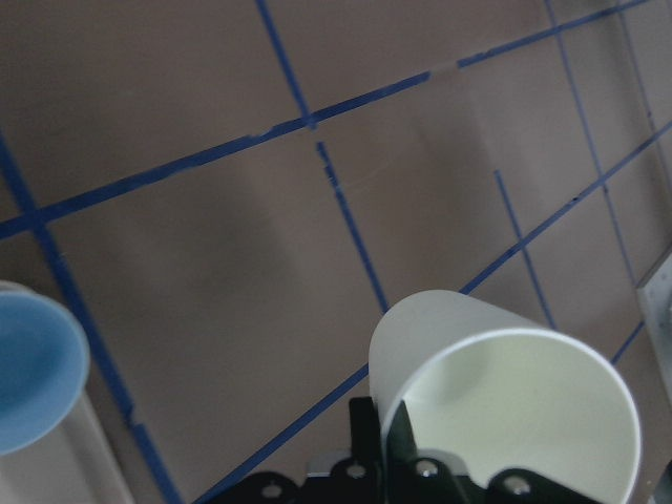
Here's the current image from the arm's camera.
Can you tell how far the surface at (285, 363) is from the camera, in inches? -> Looks like 17.7 in.
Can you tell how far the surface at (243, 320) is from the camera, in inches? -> Looks like 16.8 in.
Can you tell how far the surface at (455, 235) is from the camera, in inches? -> Looks like 24.8 in.
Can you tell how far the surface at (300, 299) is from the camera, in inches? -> Looks like 18.4 in.
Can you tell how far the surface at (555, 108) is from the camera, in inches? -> Looks like 31.9 in.
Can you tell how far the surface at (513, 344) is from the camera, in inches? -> Looks like 7.8 in.
